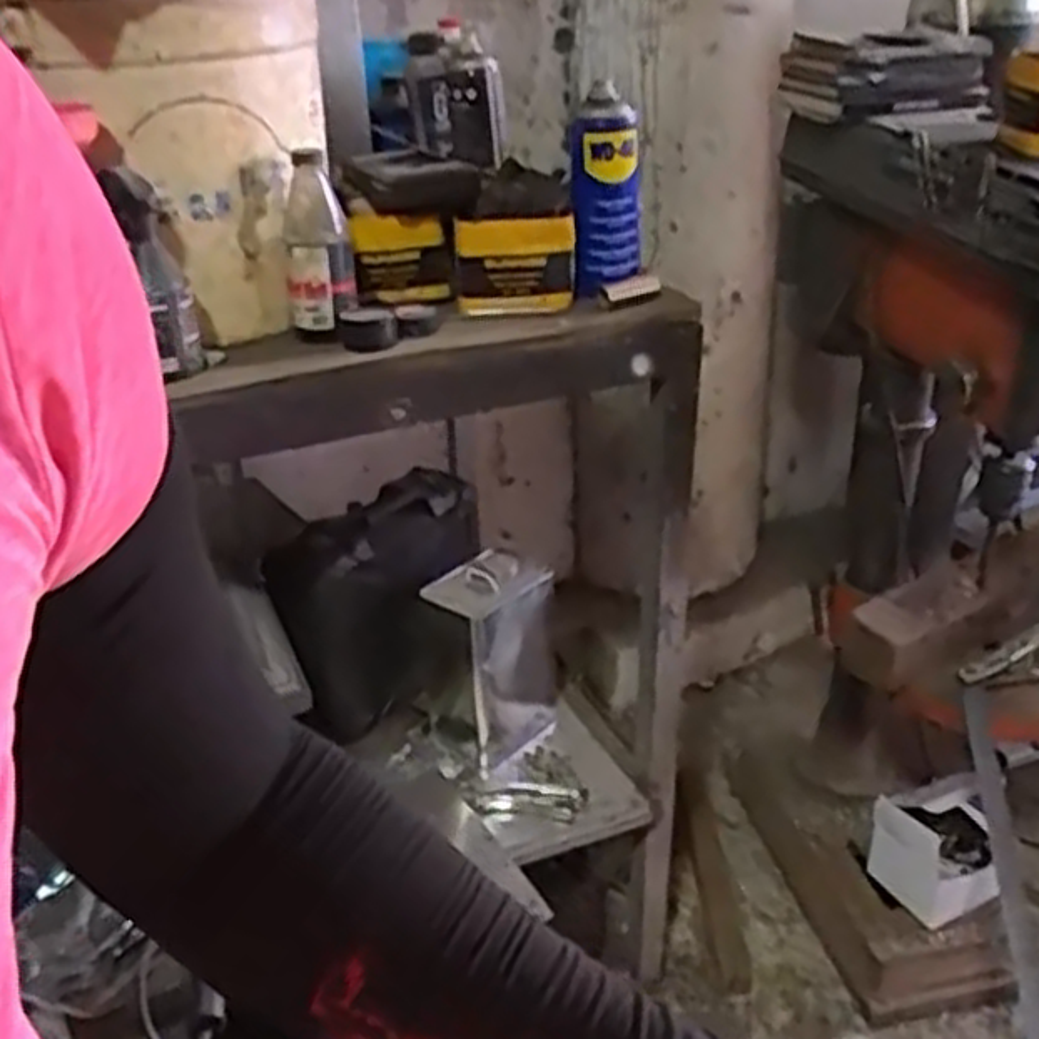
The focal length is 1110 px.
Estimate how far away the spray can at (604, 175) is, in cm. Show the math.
Edges: (601, 81), (607, 285)
Actual size ≈ 19.7 cm
Size in pixels = √((607 − 601)² + (285 − 81)²) = 204 px
Distance = focal length × actual size ÷ size in pixels = 1110 × 19.7 ÷ 204 = 107.2 cm
